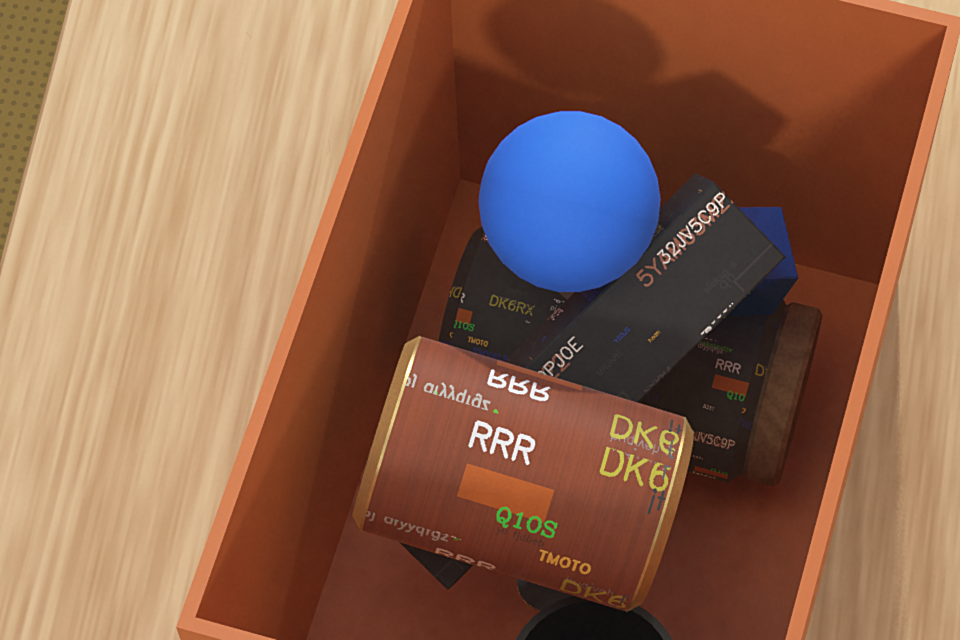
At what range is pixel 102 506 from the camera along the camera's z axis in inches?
49.00

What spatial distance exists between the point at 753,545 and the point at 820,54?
0.722 feet

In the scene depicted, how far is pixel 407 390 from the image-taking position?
3.471 ft

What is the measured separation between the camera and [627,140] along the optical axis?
1.08 meters

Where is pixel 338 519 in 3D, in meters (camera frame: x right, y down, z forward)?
(-0.058, 0.082, 1.218)

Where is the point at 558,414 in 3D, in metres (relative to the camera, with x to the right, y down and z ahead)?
(0.028, 0.034, 1.063)

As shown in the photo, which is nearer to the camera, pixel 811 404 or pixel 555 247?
pixel 555 247

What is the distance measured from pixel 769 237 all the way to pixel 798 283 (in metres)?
0.12

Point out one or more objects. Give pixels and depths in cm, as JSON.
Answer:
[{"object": "can", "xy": [524, 474], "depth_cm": 105.3}]

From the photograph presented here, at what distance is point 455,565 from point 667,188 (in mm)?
222

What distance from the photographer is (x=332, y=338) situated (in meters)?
1.10

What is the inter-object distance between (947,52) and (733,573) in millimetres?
257

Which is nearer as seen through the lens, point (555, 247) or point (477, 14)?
point (555, 247)

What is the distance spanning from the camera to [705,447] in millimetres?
1188

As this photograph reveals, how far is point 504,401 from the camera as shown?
1.06 m

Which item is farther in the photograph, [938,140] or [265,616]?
[938,140]

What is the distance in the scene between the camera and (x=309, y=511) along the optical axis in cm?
114.8

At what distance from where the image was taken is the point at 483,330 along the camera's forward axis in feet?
3.90
